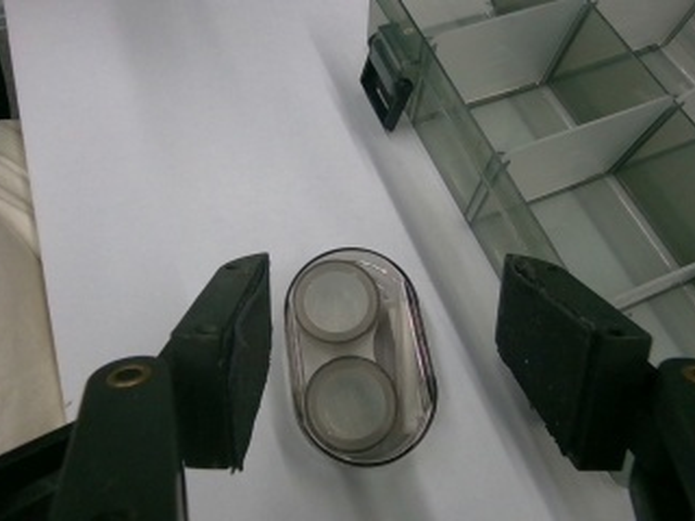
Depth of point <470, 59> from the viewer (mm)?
169 mm
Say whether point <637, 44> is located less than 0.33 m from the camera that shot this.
Yes
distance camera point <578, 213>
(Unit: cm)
17.6 cm
